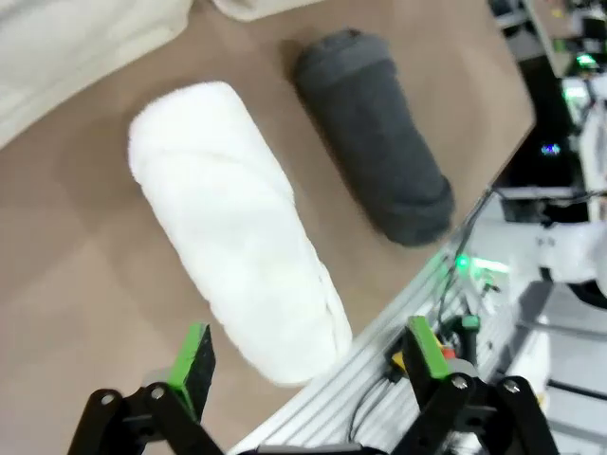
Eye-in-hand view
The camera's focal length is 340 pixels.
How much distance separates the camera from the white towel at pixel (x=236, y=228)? Looks like 8 inches.
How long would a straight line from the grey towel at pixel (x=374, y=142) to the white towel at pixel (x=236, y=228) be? Approximately 5 inches.
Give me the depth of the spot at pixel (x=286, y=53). That's 11 inches.
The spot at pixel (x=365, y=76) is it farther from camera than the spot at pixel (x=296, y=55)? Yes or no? No.
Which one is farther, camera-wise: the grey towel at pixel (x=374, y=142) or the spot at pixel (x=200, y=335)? That would be the grey towel at pixel (x=374, y=142).
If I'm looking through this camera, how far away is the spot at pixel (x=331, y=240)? The spot at pixel (x=331, y=240) sits about 13 inches away.
